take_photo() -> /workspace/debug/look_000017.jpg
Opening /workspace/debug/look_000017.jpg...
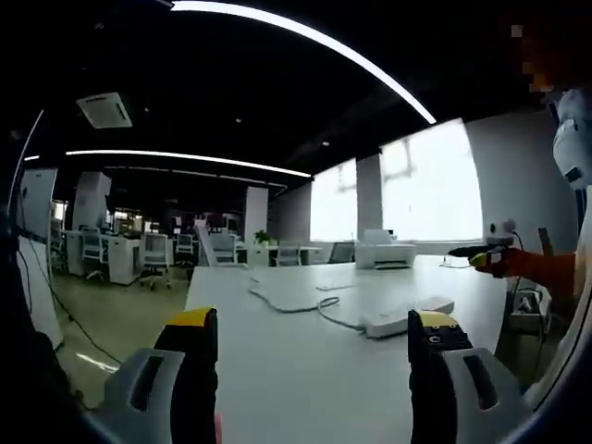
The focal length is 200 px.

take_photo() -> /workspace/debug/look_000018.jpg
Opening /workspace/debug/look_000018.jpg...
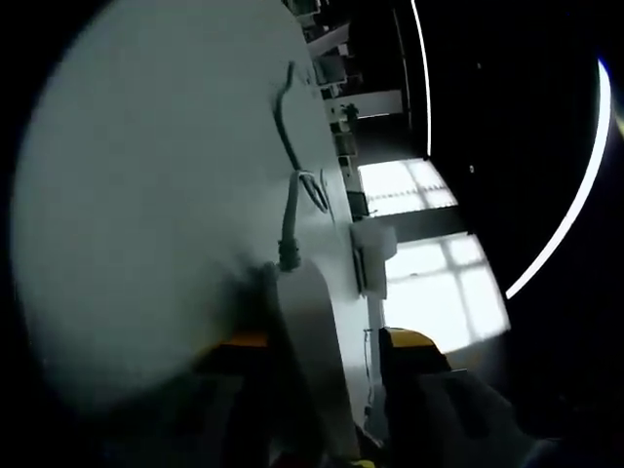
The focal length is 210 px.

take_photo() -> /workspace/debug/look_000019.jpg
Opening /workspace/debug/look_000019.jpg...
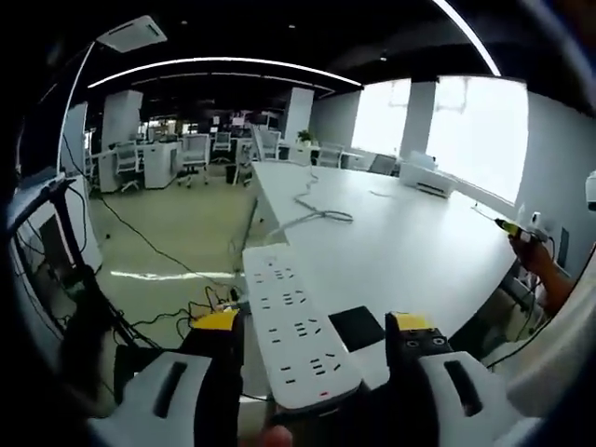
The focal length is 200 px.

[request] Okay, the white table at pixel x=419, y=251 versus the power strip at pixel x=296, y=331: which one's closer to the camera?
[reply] It looks like the power strip is nearer.
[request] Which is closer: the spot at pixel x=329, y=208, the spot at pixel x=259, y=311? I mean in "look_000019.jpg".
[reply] The spot at pixel x=259, y=311 is nearer the lens.
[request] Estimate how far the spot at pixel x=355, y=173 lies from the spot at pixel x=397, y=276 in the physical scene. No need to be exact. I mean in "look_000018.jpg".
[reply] ~257 centimeters
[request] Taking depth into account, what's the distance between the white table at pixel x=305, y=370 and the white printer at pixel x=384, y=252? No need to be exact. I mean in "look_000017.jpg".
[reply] Close to 111 centimeters.
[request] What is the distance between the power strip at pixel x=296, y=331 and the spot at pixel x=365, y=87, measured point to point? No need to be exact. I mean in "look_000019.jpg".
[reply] Approximately 535 centimeters.
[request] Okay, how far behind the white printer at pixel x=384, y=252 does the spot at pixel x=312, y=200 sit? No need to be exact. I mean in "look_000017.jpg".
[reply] About 399 centimeters.
